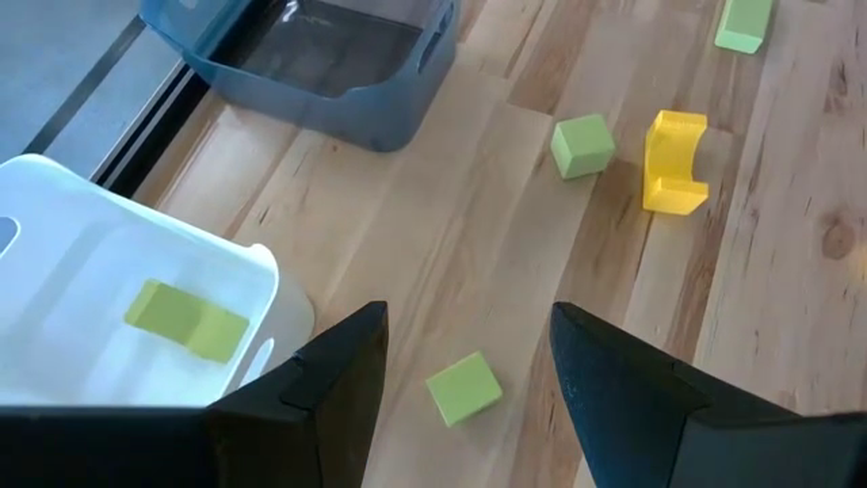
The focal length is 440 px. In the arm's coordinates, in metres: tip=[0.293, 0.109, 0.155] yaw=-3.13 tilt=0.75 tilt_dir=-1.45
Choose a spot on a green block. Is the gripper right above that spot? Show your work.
Green block: at (188, 321)
Going straight down, the gripper lands at: (481, 384)
Offset right in the image ~ -0.184 m
Offset up in the image ~ 0.038 m
Image right, in the arm's axes = (cos(yaw), sin(yaw)) = (cos(-3.13), sin(-3.13)) = (-1.000, -0.012)
Image up, in the arm's axes = (-sin(yaw), cos(yaw)) = (0.012, -1.000)
Move = offset right * image right + offset up * image up = -0.184 * (-1.000, -0.012) + 0.038 * (0.012, -1.000) = (0.184, -0.036) m
Target = tip + move = (0.293, 0.109) + (0.184, -0.036) = (0.477, 0.073) m
Distance to move = sqrt(0.184**2 + (-0.036)**2) = 0.187 m
Lined up (within 0.02 m)? 0.187 >= 0.02, so no
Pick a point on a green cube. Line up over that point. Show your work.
Green cube: at (462, 388)
Going straight down, the gripper lands at: (481, 384)
Offset right in the image ~ -0.011 m
Offset up in the image ~ -0.002 m
Image right, in the arm's axes = (cos(yaw), sin(yaw)) = (cos(-3.13), sin(-3.13)) = (-1.000, -0.012)
Image up, in the arm's axes = (-sin(yaw), cos(yaw)) = (0.012, -1.000)
Move = offset right * image right + offset up * image up = -0.011 * (-1.000, -0.012) + (-0.002) * (0.012, -1.000) = (0.011, 0.002) m
Target = tip + move = (0.293, 0.109) + (0.011, 0.002) = (0.304, 0.111) m
Distance to move = sqrt(0.011**2 + 0.002**2) = 0.011 m
Already lined up (within 0.02 m)? 0.011 < 0.02, so yes
